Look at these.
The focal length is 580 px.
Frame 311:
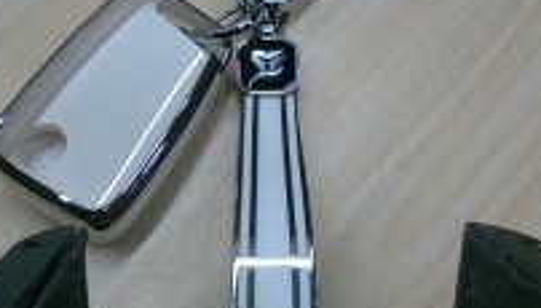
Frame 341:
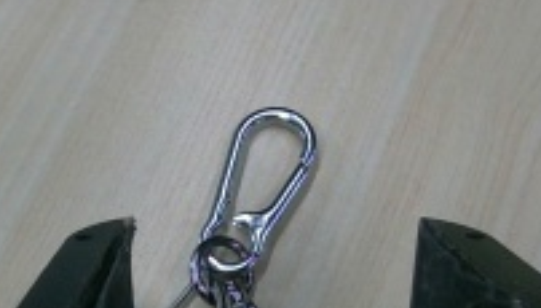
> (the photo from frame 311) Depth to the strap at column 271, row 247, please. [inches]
4.8 inches
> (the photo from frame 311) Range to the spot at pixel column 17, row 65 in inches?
6.4 inches
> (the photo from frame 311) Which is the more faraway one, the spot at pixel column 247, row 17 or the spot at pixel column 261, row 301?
the spot at pixel column 247, row 17
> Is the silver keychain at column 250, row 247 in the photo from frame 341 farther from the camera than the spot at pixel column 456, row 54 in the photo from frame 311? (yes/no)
no
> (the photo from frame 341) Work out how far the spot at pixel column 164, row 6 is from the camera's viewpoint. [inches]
6.7 inches
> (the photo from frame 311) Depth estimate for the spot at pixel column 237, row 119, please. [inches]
6.2 inches
